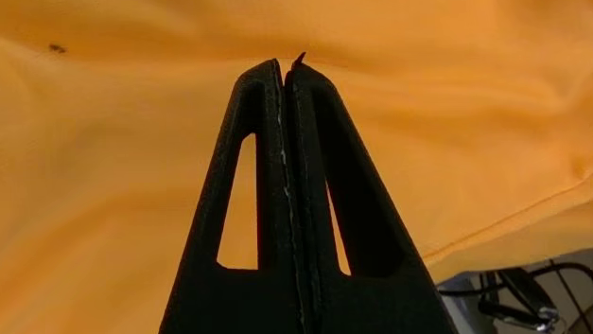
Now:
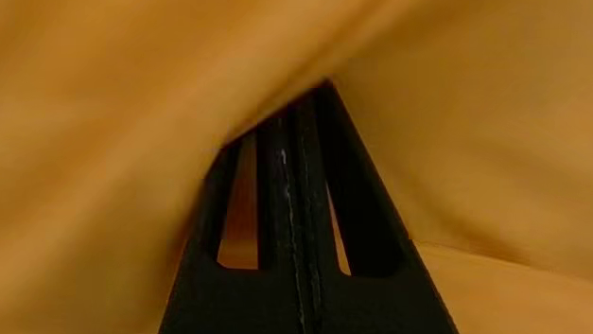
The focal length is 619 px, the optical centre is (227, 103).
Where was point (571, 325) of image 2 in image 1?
hidden
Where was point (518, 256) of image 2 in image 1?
hidden
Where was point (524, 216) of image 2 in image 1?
hidden
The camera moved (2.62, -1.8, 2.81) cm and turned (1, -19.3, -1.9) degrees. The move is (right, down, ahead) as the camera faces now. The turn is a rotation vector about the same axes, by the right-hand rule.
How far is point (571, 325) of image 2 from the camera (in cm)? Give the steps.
Match in image 1: hidden, so can't triangulate
Estimated depth ~ 14.3 cm
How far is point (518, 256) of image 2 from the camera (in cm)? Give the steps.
Match in image 1: hidden, so can't triangulate
Estimated depth ~ 14.4 cm
